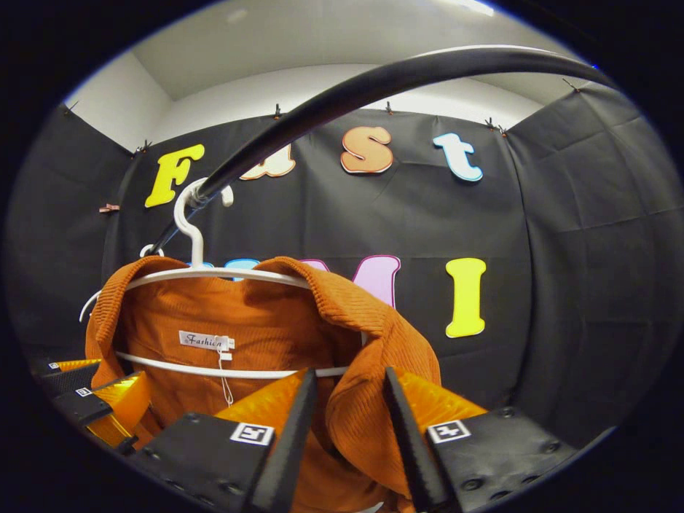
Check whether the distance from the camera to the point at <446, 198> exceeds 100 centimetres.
no
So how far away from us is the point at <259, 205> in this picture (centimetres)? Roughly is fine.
about 75 centimetres
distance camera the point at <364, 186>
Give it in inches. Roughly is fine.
about 31 inches
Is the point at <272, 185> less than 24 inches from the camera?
no
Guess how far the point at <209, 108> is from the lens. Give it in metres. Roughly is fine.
about 1.09 metres
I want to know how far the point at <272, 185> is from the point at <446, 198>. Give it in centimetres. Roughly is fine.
about 65 centimetres
